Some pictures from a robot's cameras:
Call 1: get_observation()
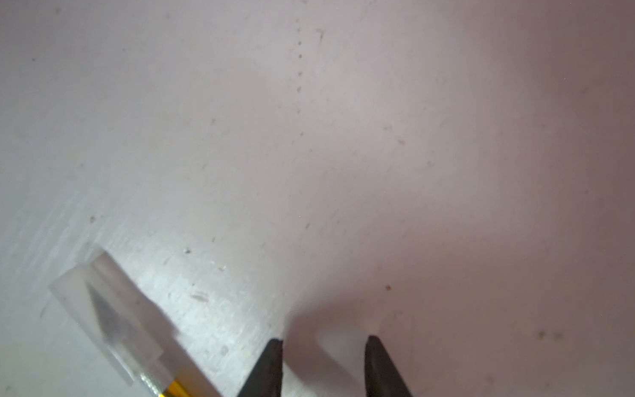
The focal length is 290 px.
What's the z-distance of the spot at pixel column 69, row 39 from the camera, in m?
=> 0.10
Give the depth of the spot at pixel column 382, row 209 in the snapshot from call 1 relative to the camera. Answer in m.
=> 0.10
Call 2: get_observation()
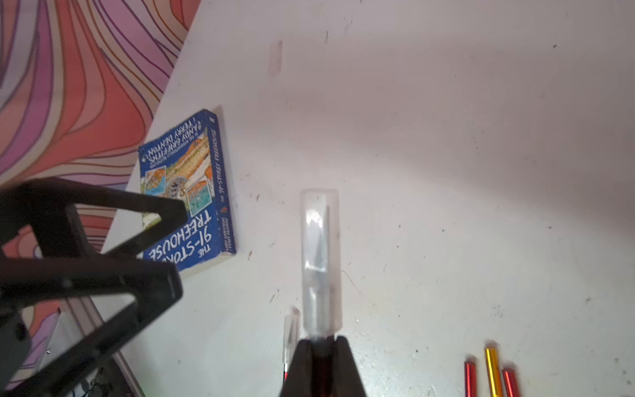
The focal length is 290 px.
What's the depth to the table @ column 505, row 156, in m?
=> 0.22
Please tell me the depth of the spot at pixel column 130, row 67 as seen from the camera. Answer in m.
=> 0.52
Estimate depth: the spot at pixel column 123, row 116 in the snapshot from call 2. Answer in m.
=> 0.54
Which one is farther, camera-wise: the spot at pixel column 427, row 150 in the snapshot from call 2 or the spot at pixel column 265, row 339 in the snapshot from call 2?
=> spot at pixel column 265, row 339 in the snapshot from call 2
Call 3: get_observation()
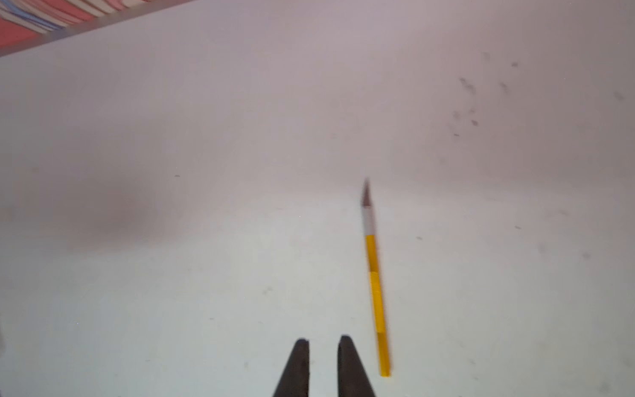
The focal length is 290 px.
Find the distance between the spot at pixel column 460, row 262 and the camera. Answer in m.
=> 0.21
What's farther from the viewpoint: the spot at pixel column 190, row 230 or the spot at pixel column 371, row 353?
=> spot at pixel column 190, row 230
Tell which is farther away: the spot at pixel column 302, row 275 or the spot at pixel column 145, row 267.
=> spot at pixel column 145, row 267
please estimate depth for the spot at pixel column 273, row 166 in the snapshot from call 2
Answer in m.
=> 0.35
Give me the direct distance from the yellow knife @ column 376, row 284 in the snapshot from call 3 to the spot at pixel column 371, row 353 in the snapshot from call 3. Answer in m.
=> 0.05
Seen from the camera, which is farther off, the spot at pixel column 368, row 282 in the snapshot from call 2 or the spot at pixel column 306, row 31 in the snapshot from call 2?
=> spot at pixel column 306, row 31 in the snapshot from call 2
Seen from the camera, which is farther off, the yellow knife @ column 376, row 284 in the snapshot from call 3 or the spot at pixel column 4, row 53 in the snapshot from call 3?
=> spot at pixel column 4, row 53 in the snapshot from call 3
